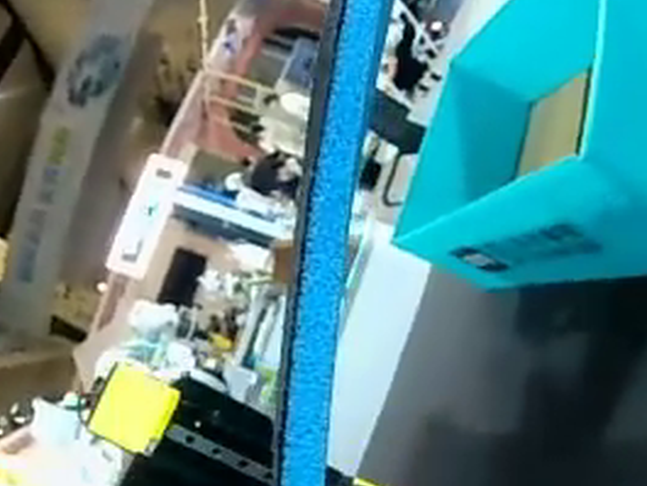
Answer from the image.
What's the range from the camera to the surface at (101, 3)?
562 cm.
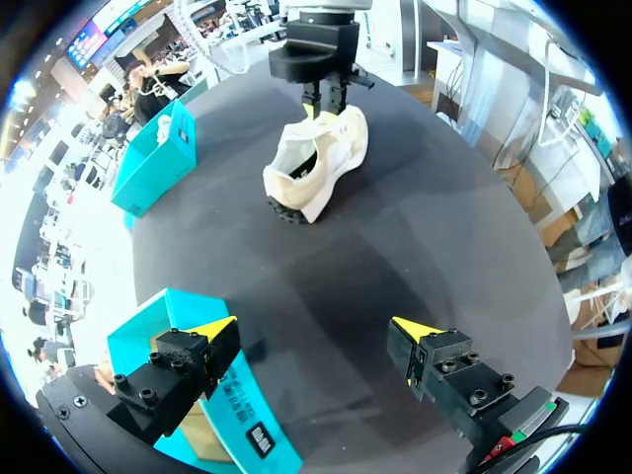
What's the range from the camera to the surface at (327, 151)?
32 cm.
